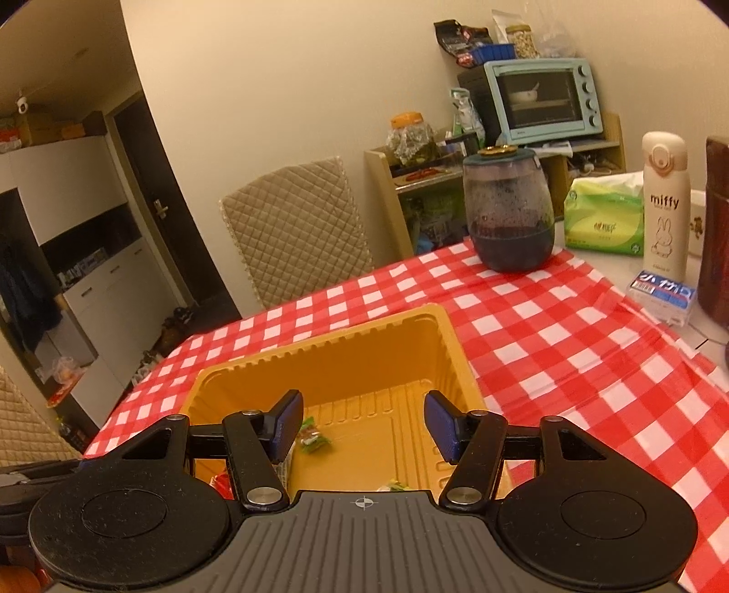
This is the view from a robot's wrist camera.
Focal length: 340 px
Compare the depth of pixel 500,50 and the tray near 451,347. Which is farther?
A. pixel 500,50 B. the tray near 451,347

A

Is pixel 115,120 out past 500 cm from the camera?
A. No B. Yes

A

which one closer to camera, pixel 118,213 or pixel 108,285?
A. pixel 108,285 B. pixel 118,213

A

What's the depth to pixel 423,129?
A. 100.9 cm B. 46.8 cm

A

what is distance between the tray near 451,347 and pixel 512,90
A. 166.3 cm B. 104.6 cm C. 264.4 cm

B

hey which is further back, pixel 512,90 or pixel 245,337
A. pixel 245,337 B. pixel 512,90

B

